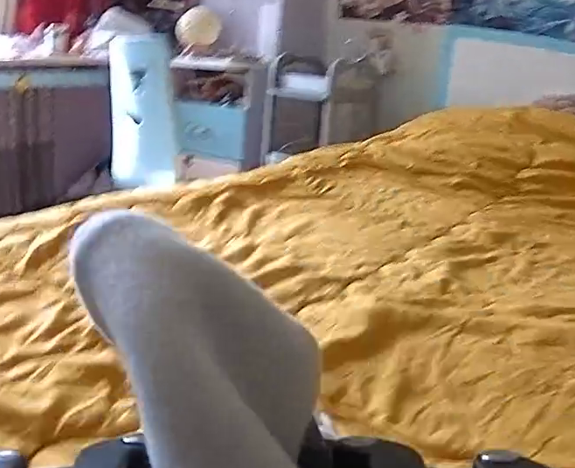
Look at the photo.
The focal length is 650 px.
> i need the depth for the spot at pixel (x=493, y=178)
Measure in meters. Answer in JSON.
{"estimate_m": 1.523}
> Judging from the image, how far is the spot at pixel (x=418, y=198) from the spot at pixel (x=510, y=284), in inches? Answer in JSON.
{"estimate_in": 20.2}
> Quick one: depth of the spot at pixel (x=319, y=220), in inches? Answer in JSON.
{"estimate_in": 42.2}
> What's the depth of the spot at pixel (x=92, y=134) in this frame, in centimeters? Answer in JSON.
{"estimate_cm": 296.0}
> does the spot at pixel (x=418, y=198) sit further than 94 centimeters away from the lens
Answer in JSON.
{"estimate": true}
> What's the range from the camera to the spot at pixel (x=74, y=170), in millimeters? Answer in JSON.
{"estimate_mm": 2992}
